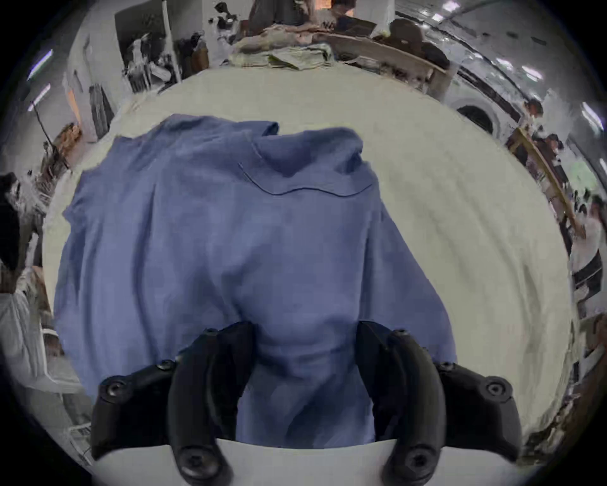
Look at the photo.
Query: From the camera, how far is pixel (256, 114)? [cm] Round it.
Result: 19
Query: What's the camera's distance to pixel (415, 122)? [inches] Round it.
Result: 9
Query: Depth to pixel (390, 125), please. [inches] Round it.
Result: 8
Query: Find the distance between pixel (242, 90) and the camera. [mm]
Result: 235
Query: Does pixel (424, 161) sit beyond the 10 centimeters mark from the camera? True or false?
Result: true
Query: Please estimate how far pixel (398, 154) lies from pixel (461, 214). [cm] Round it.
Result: 10
